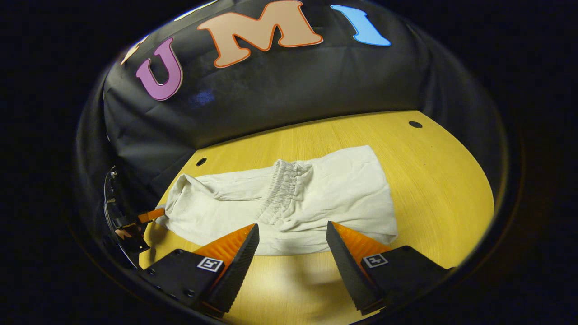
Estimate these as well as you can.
The distance between the lens and the spot at pixel (393, 139) is 33.8 centimeters.
In the depth comparison of the spot at pixel (294, 176) and the spot at pixel (396, 84), the closer one is the spot at pixel (294, 176).
Seen from the camera, the spot at pixel (302, 97) lies at a depth of 45.0 centimeters.
The photo places the spot at pixel (230, 237) at a depth of 11.1 centimeters.
Of the spot at pixel (183, 144) and the spot at pixel (258, 65), the more distant from the viewpoint is the spot at pixel (183, 144).
